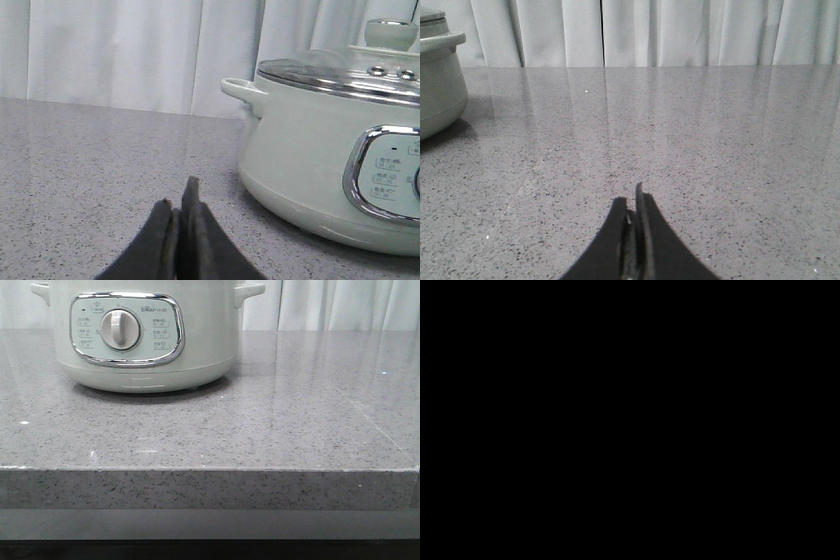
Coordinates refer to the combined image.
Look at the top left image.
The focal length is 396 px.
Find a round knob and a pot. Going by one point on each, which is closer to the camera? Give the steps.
Round knob: pixel (391, 35), depth ≈ 36.9 cm
Pot: pixel (330, 167), depth ≈ 31.3 cm
Depths: 31.3 < 36.9
Answer: pot
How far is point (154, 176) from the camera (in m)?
0.460
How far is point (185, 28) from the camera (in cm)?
73.5
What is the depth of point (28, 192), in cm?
38.5
